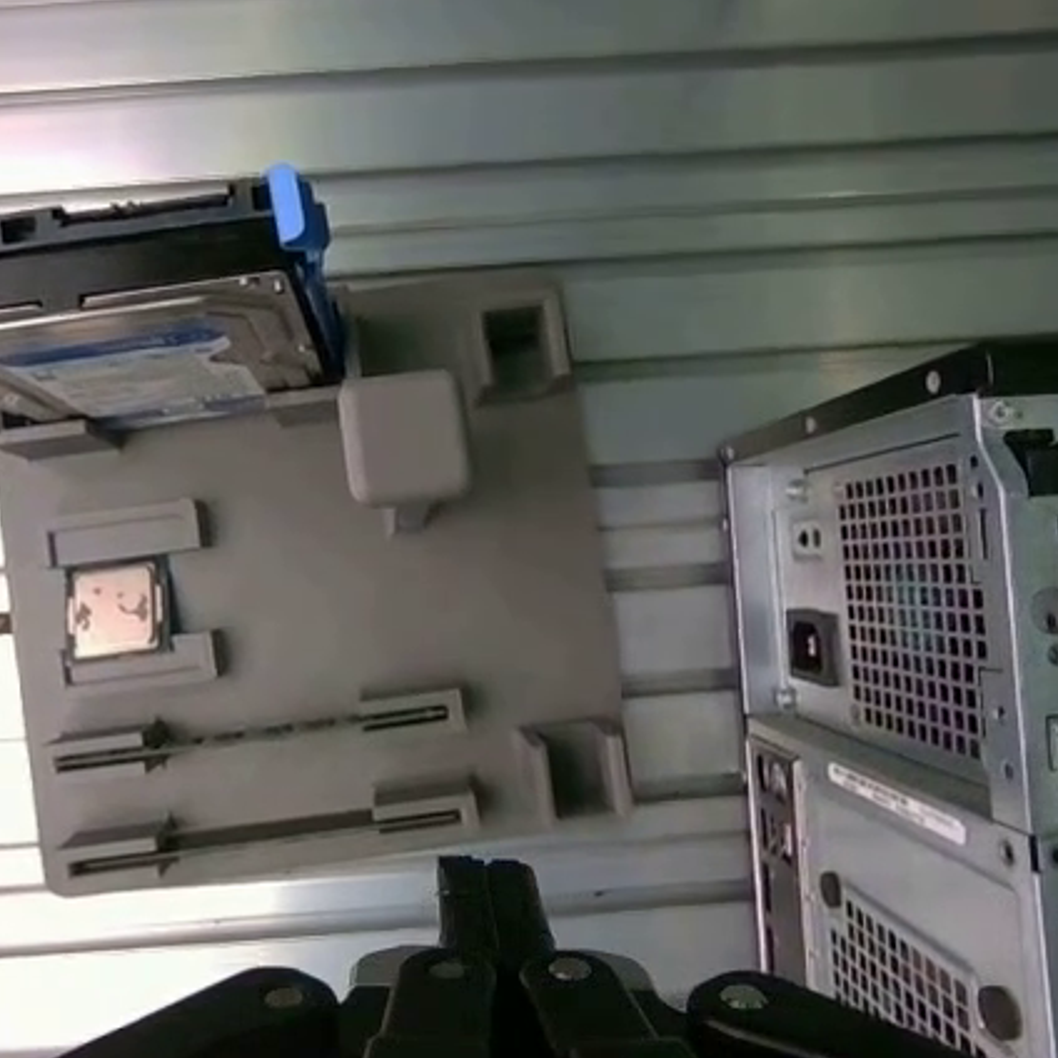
Operator: Check whether the width of the processor chip is under 20 millimeters.
Robot: No
Operator: I'm wondering how far the disk at (106, 340) is from the processor chip at (111, 612).
Robot: 136 millimeters
Operator: what is distance of the grey fixture plate to the camera
Robot: 363 millimeters
Operator: Which sits closer to the camera, the processor chip or the disk, in this frame?
Robot: The disk
